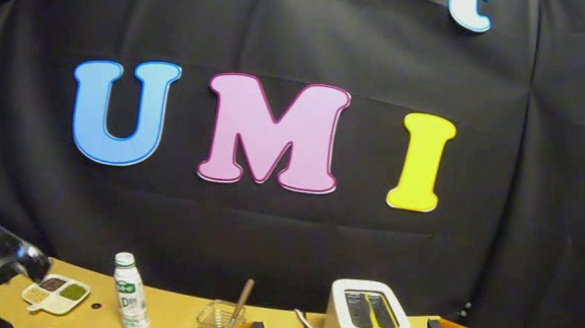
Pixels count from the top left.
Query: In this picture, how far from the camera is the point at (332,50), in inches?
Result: approx. 34.5 in
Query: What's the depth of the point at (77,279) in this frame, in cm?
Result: approx. 73.1 cm
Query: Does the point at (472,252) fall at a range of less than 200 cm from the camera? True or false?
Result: true
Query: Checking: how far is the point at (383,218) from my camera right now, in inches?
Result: approx. 35.4 in
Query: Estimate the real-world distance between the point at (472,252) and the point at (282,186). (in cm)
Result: approx. 67.1 cm
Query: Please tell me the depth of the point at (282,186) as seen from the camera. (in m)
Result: approx. 0.885 m
